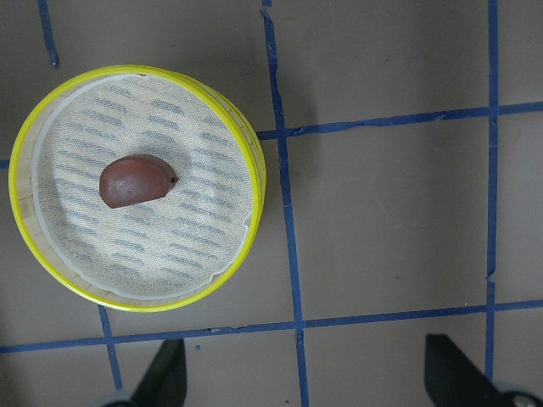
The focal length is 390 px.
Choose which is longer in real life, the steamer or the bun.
The steamer.

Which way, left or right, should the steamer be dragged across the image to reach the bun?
Left.

